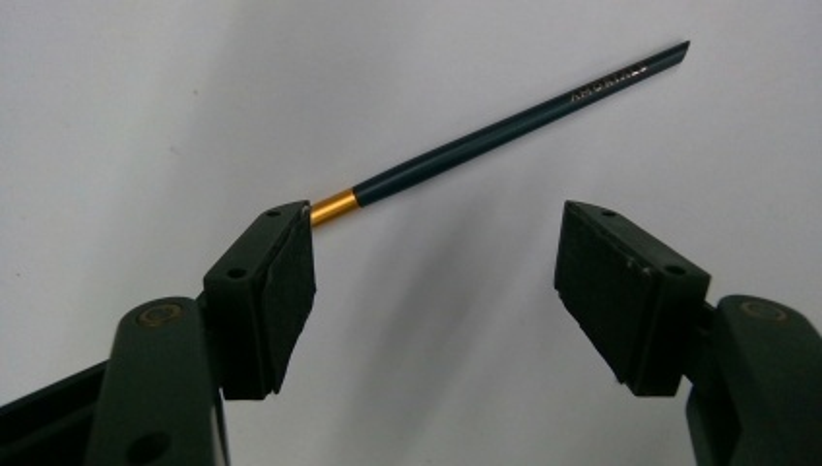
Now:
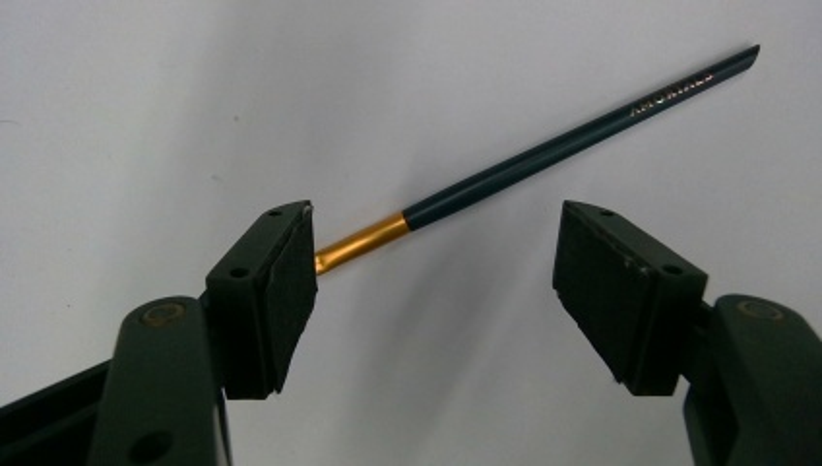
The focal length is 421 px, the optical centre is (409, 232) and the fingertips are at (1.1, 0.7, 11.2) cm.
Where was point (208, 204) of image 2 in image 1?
[172, 180]
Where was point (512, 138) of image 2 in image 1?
[461, 120]
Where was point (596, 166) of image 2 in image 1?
[540, 149]
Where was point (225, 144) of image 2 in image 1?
[188, 120]
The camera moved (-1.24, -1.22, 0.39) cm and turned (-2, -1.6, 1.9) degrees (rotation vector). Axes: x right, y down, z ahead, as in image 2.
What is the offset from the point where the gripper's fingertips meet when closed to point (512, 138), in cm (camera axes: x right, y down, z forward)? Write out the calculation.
Same point in image 1: (461, 120)
Lens distortion: small
Corrected for the turn = (461, 120) rotated by (2, 1.6, -1.9) degrees = (470, 102)
Parallax in x = 470 - 512 = -42 px
Pixels from centre = 470 - 409 = 61 px
Depth = (focal length × move right - pixels from centre × move ahead) / parallax = (421 × (-1.24) - 61 × 0.39) / (-42) = (-522.04 - 23.79) / (-42) = -545.83 / (-42) = 13.0 cm
Right of the camera = (x - centre x) × depth / focal length = (512 - 409) × 13.0 / 421 = 3.2 cm
Down from the camera = (y - centre y) × depth / focal length = (138 - 232) × 13.0 / 421 = -2.9 cm
From the fingertips = (right, down, depth) - fingertips = (3.2, -2.9, 13.0) - (1.1, 0.7, 11.2) = (2.1, -3.6, 1.8) cm
Would the fingertips close on that exact spot? no
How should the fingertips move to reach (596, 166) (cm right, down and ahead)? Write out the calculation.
Same point in image 1: (540, 149)
Lens distortion: small
Corrected for the turn = (540, 149) rotated by (2, 1.6, -1.9) degrees = (551, 128)
Parallax in x = 551 - 596 = -45 px
Pixels from centre = 551 - 409 = 142 px
Depth = (focal length × move right - pixels from centre × move ahead) / parallax = (421 × (-1.24) - 142 × 0.39) / (-45) = (-522.04 - 55.38) / (-45) = -577.42 / (-45) = 12.8 cm
Right of the camera = (x - centre x) × depth / focal length = (596 - 409) × 12.8 / 421 = 5.7 cm
Down from the camera = (y - centre y) × depth / focal length = (166 - 232) × 12.8 / 421 = -2.0 cm
From the fingertips = (right, down, depth) - fingertips = (5.7, -2.0, 12.8) - (1.1, 0.7, 11.2) = (4.6, -2.7, 1.6) cm
Would the fingertips close on that exact spot? no
